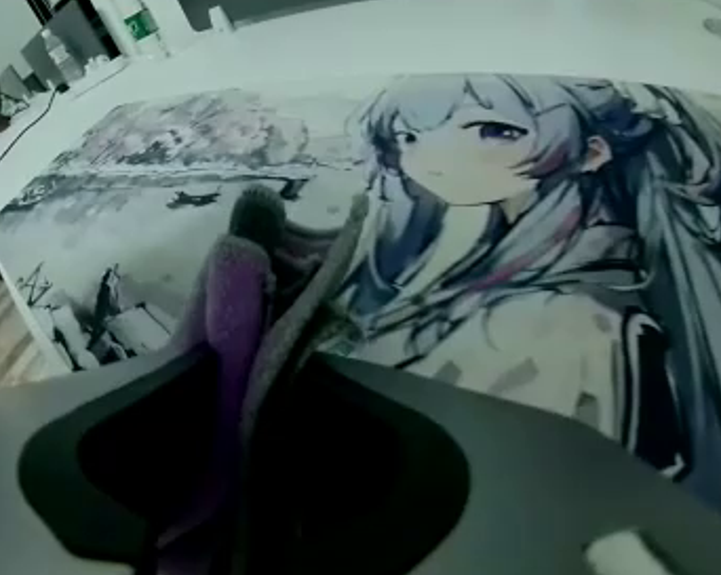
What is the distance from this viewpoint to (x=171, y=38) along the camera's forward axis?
57.3cm

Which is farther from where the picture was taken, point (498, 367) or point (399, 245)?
point (399, 245)

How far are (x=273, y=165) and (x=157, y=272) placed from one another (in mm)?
104

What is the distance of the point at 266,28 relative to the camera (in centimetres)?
40.2

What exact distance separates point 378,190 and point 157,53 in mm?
642

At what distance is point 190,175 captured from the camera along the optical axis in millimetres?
207

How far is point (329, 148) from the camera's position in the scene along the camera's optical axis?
0.646ft

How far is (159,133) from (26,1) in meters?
1.787

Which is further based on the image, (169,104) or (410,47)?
(169,104)

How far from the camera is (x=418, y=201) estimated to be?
0.537ft

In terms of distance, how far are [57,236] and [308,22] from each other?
17.89 inches

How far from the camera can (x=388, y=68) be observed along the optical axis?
242 millimetres

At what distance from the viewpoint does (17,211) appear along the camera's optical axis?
23.6 centimetres

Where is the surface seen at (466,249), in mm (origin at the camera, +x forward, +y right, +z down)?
(146, 47, -15)

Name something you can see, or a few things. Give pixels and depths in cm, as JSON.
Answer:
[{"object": "cloth", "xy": [228, 298], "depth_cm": 8.9}]

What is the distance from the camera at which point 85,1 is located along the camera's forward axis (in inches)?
17.05

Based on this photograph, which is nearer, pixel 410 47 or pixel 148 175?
pixel 148 175

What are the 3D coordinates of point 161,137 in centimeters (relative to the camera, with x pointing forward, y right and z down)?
(25.4, -19.8, -14.7)
